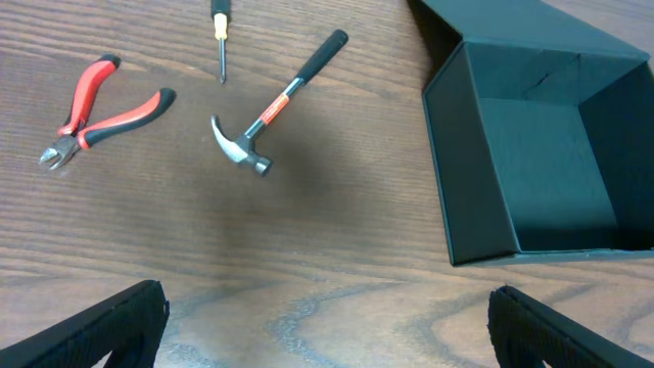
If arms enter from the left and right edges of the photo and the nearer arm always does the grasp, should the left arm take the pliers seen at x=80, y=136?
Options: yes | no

yes

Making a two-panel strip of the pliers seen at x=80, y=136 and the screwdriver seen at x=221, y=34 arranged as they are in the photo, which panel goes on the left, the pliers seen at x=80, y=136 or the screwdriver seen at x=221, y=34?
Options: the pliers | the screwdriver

the pliers

